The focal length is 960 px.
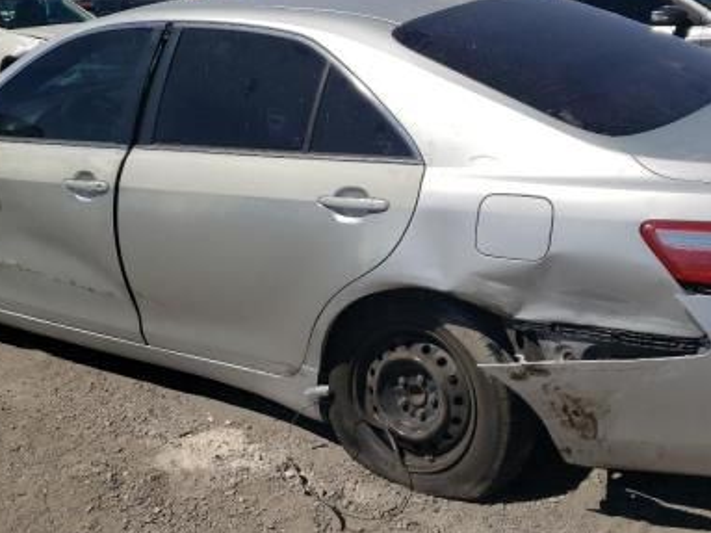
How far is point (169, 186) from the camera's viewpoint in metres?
3.44

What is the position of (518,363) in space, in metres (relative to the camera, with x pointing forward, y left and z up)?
(2.79, -0.48, -0.28)

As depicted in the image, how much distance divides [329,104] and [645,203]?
1115mm

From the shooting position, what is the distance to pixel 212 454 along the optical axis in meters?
3.59

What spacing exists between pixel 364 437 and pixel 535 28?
1.57m

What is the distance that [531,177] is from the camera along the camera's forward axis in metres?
2.70

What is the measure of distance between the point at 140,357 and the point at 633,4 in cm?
540

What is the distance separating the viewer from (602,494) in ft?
10.4

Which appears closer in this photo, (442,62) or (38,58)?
(442,62)

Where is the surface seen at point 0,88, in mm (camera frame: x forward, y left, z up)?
(4094, 1516, 762)

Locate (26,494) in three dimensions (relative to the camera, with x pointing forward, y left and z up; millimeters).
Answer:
(3371, 1159, -805)

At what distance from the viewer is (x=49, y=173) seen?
3808 millimetres

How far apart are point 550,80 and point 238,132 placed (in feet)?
3.57

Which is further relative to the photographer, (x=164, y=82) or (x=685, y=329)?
(x=164, y=82)

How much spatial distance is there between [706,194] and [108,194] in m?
2.17

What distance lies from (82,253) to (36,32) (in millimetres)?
9972

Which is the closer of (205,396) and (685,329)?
(685,329)

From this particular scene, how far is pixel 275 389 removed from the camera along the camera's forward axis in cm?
340

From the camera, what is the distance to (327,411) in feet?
11.0

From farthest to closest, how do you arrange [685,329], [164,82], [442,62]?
[164,82] → [442,62] → [685,329]

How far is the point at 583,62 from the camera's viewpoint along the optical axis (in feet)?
10.6

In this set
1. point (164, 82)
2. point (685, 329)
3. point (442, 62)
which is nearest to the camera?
point (685, 329)

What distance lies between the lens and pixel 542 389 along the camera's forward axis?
2768 mm
